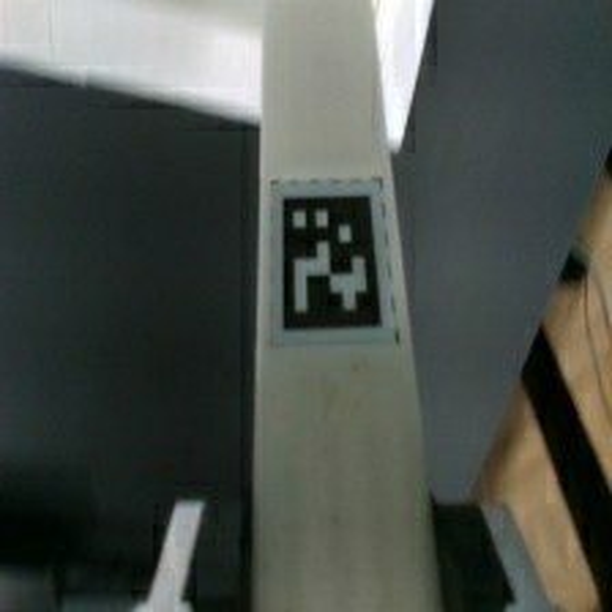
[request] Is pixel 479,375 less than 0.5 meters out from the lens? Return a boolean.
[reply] True
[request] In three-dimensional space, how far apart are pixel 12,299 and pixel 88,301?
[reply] 48 millimeters
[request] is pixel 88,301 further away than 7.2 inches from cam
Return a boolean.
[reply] True
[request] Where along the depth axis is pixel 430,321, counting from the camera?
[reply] 333 millimeters
